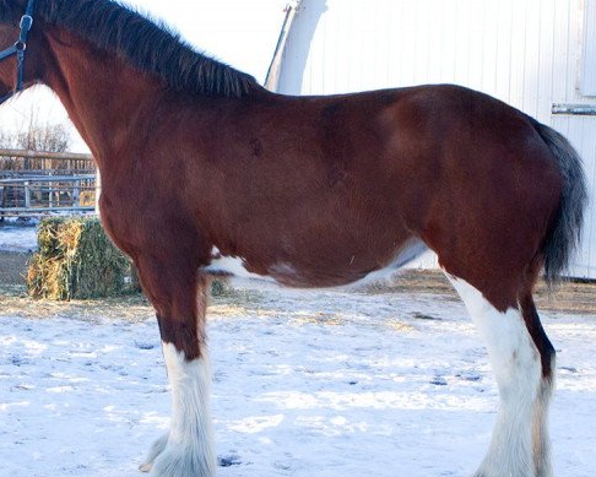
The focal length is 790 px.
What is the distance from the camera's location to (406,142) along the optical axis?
3215 millimetres

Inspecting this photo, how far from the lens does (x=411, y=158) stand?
3199mm

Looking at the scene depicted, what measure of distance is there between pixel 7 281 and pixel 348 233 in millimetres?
7615

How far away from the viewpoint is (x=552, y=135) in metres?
3.38

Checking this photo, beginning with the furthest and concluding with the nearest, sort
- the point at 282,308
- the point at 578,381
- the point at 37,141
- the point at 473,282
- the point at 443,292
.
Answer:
the point at 37,141
the point at 443,292
the point at 282,308
the point at 578,381
the point at 473,282

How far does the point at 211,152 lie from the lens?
11.5 ft

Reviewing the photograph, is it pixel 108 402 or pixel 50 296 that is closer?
pixel 108 402

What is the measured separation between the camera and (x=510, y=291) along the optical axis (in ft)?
10.3

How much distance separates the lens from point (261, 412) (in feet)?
14.9

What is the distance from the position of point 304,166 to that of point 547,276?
1142 mm

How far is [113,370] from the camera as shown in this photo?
5.44 metres

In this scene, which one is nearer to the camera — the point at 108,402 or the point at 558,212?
the point at 558,212

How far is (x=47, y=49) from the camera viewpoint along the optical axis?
3.96 metres

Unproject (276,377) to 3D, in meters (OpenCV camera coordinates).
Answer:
(-0.15, 0.96, 5.41)

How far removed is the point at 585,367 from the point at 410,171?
3.51 meters

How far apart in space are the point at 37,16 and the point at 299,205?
174cm

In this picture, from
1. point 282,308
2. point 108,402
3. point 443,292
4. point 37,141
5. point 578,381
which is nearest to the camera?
point 108,402

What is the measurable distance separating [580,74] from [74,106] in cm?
881

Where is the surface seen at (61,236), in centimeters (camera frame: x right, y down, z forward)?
(-259, -3, 853)

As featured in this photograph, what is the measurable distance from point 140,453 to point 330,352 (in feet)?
8.69

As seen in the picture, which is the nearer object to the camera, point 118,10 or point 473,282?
point 473,282

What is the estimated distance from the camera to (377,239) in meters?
3.29

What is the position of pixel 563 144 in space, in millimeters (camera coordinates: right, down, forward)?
(1122, -399, 3368)
